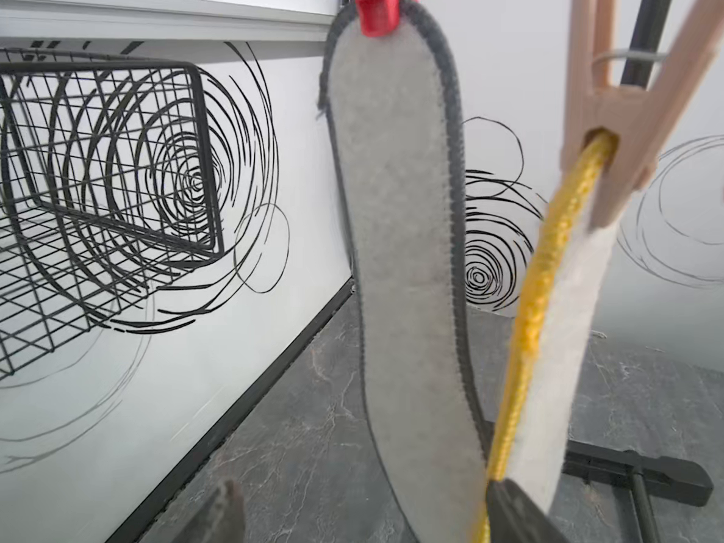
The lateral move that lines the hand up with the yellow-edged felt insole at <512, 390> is 1.5 inches to the right.
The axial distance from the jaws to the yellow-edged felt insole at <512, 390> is 0.8 inches.
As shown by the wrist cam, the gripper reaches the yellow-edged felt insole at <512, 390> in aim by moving up.
